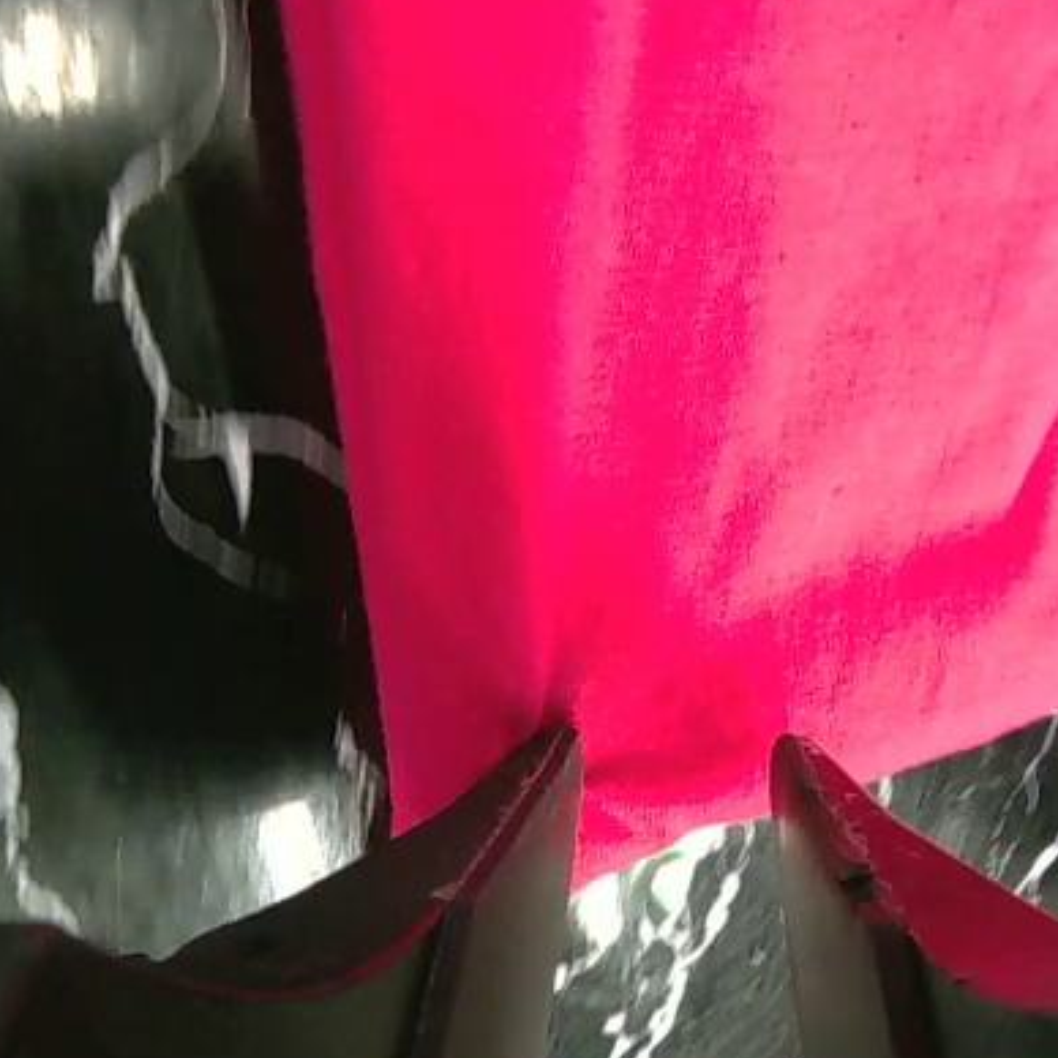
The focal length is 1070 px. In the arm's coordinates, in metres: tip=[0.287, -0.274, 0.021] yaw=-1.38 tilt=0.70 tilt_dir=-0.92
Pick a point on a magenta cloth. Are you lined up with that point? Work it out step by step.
Magenta cloth: at (857, 353)
Where the gripper would land if lowered straight down: (659, 762)
Offset right in the image ≈ 0.033 m
Offset up in the image ≈ 0.052 m
Image right, in the arm's axes = (cos(yaw), sin(yaw)) = (cos(-1.38), sin(-1.38)) = (0.190, -0.982)
Image up, in the arm's axes = (-sin(yaw), cos(yaw)) = (0.982, 0.190)
Move = offset right × image right + offset up × image up = 0.033 × (0.190, -0.982) + 0.052 × (0.982, 0.190) = (0.057, -0.023) m
Target = tip + move = (0.287, -0.274) + (0.057, -0.023) = (0.344, -0.297) m
Distance to move = √(0.057² + (-0.023)²) = 0.061 m
Lined up (within 0.02 m)? 0.061 ≥ 0.02, so no
